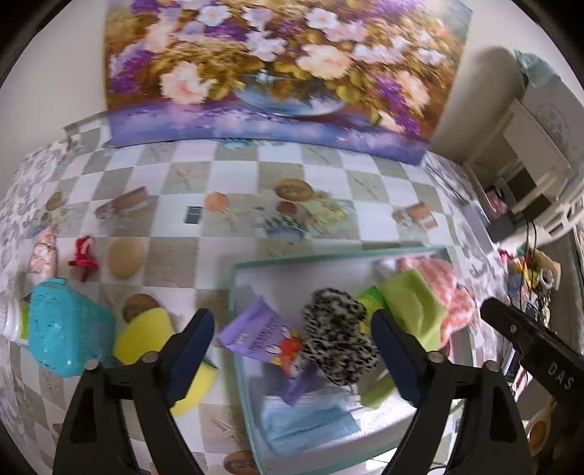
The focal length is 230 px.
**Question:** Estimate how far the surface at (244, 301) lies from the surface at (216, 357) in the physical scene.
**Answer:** 6.5 cm

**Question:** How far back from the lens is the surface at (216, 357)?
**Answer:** 19.6 cm

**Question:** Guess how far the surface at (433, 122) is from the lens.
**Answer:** 30.3 cm

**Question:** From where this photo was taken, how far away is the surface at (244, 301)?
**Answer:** 22.0 cm

